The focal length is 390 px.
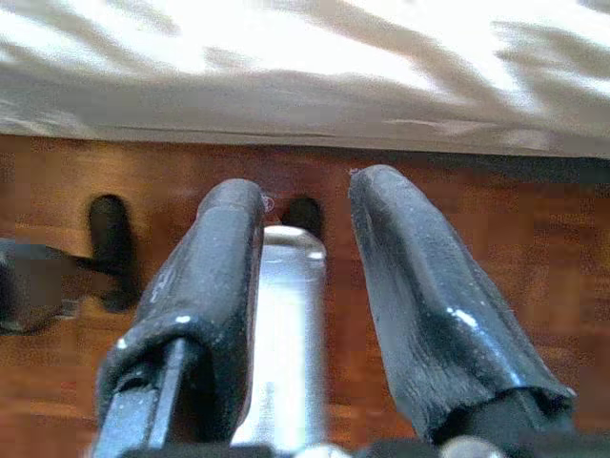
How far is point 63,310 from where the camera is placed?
0.471 meters

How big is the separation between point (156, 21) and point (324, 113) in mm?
124

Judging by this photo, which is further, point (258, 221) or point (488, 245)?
point (488, 245)

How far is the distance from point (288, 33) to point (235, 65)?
1.48 inches

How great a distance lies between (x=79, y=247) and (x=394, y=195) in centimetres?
73.6

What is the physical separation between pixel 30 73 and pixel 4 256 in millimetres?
218

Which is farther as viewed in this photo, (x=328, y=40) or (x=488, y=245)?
(x=488, y=245)

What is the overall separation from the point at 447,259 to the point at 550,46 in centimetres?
22.9

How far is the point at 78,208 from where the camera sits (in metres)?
0.669

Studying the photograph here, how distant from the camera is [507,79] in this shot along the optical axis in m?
0.238

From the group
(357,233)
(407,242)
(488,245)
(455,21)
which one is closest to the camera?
(407,242)

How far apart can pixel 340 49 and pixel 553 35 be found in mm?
123

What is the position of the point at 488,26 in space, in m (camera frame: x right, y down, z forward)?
(0.106, -0.113, 0.217)

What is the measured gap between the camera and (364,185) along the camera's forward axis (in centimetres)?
8.8

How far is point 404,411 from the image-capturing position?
69 mm

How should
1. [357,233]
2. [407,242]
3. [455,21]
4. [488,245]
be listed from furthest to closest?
[488,245]
[455,21]
[357,233]
[407,242]

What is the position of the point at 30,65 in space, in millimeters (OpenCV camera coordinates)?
(-179, -103, 248)

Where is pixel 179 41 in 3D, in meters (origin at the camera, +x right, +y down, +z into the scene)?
(-0.074, -0.109, 0.228)

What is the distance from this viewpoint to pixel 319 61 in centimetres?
23.4

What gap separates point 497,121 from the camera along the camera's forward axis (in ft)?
0.904

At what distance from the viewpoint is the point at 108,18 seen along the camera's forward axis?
224 mm

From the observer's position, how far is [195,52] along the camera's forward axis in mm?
232
